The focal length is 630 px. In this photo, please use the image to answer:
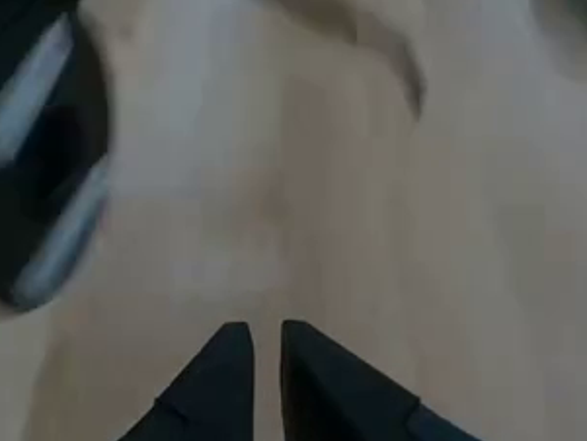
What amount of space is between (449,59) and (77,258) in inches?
10.33

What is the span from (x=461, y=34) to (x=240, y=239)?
0.202 m

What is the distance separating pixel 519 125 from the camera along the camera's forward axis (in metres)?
0.323

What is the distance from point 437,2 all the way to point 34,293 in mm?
337

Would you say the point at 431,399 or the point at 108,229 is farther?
the point at 108,229

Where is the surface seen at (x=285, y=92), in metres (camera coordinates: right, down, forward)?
(-0.005, -0.066, 0.335)

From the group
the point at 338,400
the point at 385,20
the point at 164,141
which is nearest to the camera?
the point at 338,400

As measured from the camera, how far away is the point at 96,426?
199mm

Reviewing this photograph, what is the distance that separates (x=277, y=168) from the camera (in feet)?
0.960

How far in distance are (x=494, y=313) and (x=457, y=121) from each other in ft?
0.377

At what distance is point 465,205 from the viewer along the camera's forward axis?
28.2cm

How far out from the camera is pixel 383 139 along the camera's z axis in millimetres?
311

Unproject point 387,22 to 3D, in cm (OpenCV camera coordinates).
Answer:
(5.3, -11.6, 38.9)

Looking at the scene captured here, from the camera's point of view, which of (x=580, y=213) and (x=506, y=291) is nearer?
(x=506, y=291)

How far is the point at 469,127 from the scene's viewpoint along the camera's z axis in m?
0.320

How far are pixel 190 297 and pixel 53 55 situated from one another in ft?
0.408

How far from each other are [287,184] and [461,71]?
0.130 meters

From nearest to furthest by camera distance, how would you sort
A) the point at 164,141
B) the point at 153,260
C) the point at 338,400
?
the point at 338,400 < the point at 153,260 < the point at 164,141

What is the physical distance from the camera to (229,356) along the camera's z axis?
0.087 m

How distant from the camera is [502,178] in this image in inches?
11.63

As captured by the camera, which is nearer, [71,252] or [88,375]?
[71,252]

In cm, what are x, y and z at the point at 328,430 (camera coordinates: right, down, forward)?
(0.4, 2.5, 7.5)

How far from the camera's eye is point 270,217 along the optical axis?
10.63 inches
